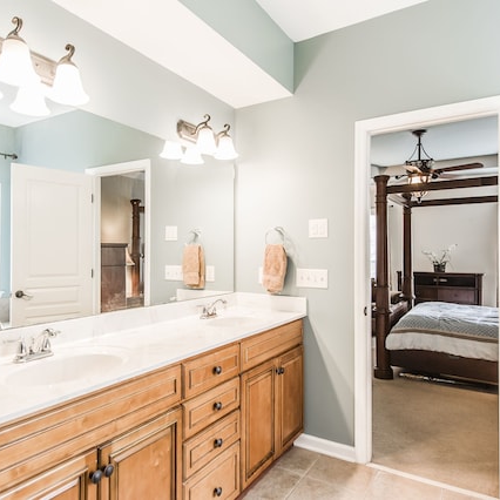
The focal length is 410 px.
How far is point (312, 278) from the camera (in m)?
2.66
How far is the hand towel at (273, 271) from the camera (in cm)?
267.8
